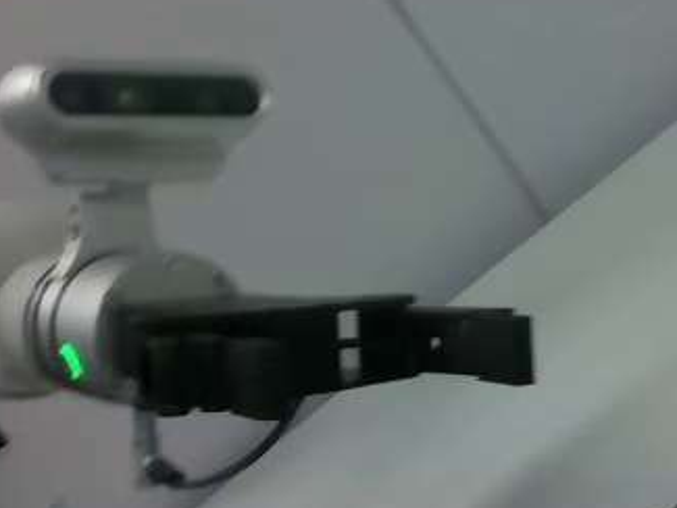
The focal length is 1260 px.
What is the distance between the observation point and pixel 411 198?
92.9 cm

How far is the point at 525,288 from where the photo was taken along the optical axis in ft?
2.646

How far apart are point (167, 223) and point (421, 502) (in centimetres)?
32.6

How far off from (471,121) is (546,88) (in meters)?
0.063

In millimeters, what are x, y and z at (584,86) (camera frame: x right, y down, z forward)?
(185, -126, 938)

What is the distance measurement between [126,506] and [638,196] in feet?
1.334

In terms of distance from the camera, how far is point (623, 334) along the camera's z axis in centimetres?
65.0

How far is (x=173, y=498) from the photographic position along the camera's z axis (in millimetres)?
885

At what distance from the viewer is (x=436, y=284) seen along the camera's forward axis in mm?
941

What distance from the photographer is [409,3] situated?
2.967 ft

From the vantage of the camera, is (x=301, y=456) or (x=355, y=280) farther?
(x=355, y=280)

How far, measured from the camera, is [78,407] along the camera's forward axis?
0.871m

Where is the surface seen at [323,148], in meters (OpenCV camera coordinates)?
(-0.010, -0.076, 0.908)

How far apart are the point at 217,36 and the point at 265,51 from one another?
0.113ft

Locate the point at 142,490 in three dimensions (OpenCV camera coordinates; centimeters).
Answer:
(-13.4, 16.2, 88.2)

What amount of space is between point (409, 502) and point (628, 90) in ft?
1.415

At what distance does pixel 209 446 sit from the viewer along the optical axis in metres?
0.889

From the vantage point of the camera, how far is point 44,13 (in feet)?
2.783

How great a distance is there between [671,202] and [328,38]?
27.6cm

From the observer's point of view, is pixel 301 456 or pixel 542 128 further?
pixel 542 128

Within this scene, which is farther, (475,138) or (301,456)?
(475,138)
